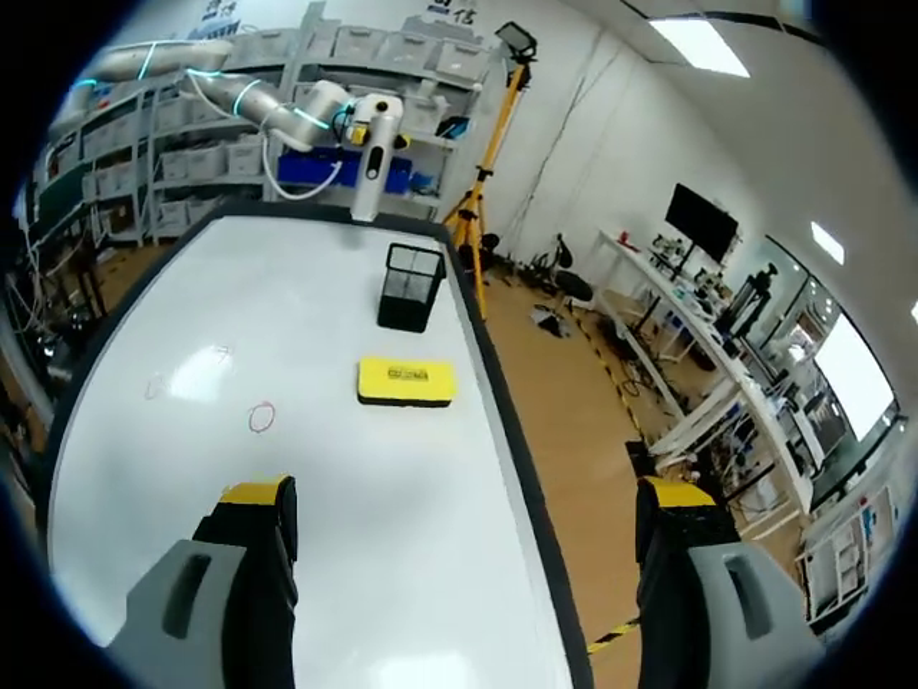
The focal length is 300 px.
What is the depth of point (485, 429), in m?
0.344
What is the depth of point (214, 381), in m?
0.255
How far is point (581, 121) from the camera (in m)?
1.892
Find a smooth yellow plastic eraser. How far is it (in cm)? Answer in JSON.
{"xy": [387, 381], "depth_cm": 31.7}
